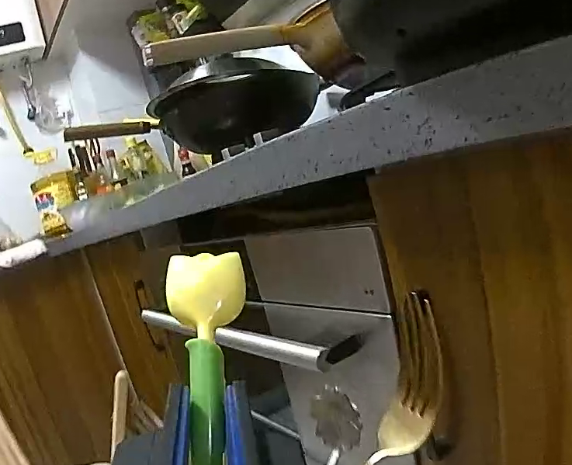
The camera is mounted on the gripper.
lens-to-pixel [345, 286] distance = 16.7 in
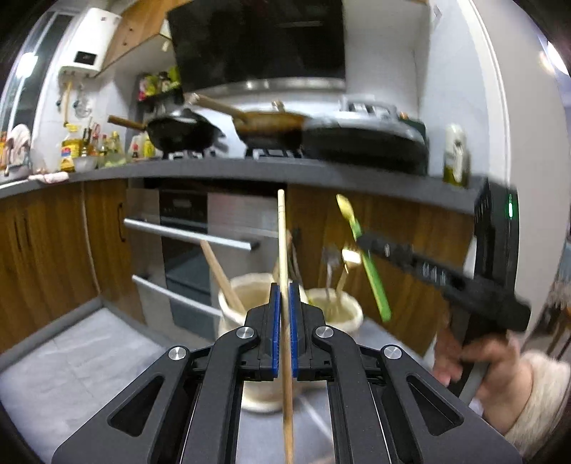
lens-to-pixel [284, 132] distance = 24.8 in
